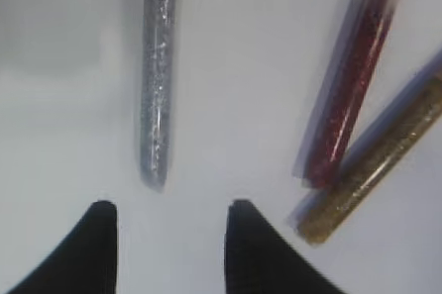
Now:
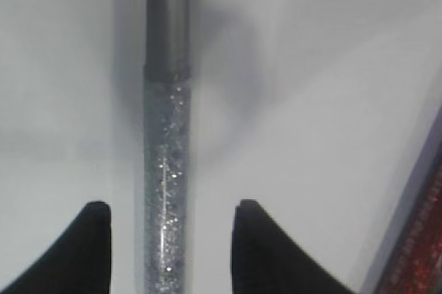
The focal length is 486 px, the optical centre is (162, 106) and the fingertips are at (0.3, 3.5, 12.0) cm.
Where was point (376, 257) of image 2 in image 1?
[312, 114]
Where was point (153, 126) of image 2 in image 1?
[149, 8]
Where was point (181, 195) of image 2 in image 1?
[167, 63]
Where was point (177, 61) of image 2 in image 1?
out of view
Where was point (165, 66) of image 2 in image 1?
out of view
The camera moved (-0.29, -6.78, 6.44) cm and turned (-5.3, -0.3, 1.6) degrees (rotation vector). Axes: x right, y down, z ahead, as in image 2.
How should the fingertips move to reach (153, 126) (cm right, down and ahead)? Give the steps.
In image 1: (149, 8)
Lens distortion: small
Without the rotation = (149, 8) rotated by (5.3, 0.3, -1.6) degrees = (148, -39)
Parallax in y = -39 − 126 = -165 px
Pixels from centre = -39 − 106 = -145 px
Depth = (focal length × move down − pixels from centre × move ahead) ÷ parallax = (486 × (-6.78) − (-145) × 6.44) ÷ (-165) = (-3295.08 − (-933.8)) ÷ (-165) = -2361.28 ÷ (-165) = 14.3 cm
Right of the camera = (x − centre x) × depth ÷ focal length = (153 − 162) × 14.3 ÷ 486 = -0.3 cm
Down from the camera = (y − centre y) × depth ÷ focal length = (126 − 106) × 14.3 ÷ 486 = 0.6 cm
From the fingertips = (right, down, depth) − fingertips = (-0.3, 0.6, 14.3) − (0.3, 3.5, 12.0) = (-0.6, -2.9, 2.3) cm
Between the fingers? no
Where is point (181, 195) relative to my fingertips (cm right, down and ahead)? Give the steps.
In image 1: (167, 63)
Lens distortion: small
Without the rotation = (167, 63) rotated by (5.3, 0.3, -1.6) degrees = (168, 17)
Parallax in y = 17 − 195 = -178 px
Pixels from centre = 17 − 106 = -89 px
Depth = (focal length × move down − pixels from centre × move ahead) ÷ parallax = (486 × (-6.78) − (-89) × 6.44) ÷ (-178) = (-3295.08 − (-573.16)) ÷ (-178) = -2721.92 ÷ (-178) = 15.3 cm
Right of the camera = (x − centre x) × depth ÷ focal length = (181 − 162) × 15.3 ÷ 486 = 0.6 cm
Down from the camera = (y − centre y) × depth ÷ focal length = (195 − 106) × 15.3 ÷ 486 = 2.8 cm
From the fingertips = (right, down, depth) − fingertips = (0.6, 2.8, 15.3) − (0.3, 3.5, 12.0) = (0.3, -0.7, 3.3) cm
Between the fingers? no
